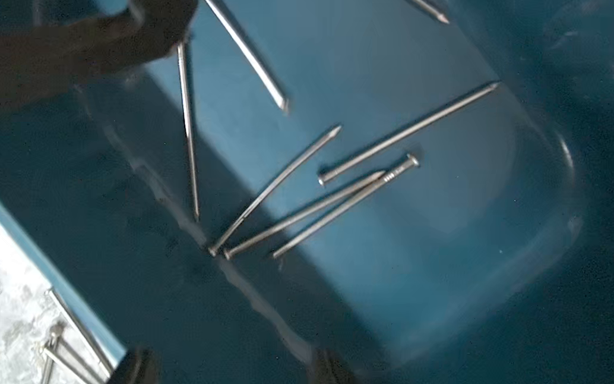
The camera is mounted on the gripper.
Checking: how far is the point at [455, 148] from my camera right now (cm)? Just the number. 16.4
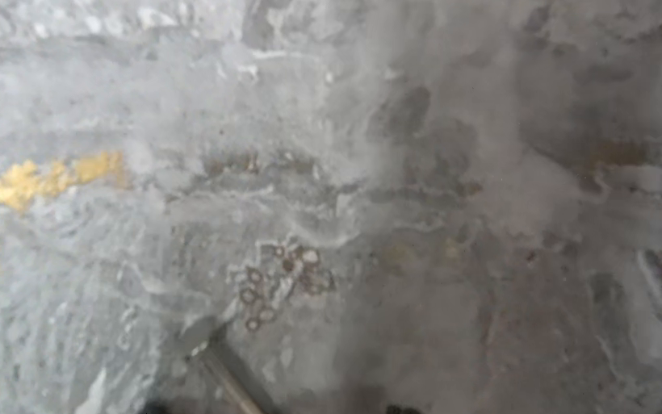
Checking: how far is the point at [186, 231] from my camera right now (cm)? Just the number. 8.5
